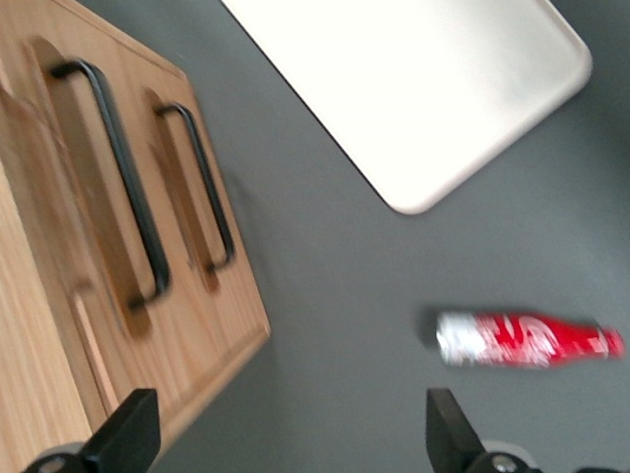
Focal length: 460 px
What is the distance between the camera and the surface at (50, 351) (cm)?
I'd say 24 cm.

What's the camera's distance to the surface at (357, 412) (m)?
Roughly 0.56 m.

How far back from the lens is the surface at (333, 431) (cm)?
Close to 57 cm.

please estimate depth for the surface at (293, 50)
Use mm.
Close to 541 mm.

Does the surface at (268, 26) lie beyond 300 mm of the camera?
yep

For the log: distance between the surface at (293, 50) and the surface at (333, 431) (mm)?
Close to 469 mm.

